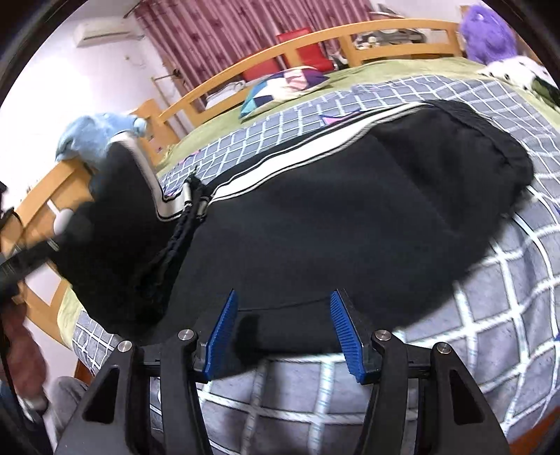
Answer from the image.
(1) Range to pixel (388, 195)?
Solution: 5.9 inches
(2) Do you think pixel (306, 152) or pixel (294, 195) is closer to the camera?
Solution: Pixel (294, 195)
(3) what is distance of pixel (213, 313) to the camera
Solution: 3.6 inches
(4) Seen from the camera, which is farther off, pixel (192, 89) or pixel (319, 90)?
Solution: Pixel (192, 89)
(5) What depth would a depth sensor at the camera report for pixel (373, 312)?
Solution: 4.4 inches
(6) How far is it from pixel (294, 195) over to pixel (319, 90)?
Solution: 26.2 inches
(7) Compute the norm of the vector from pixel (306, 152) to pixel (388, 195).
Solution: 4.7 inches
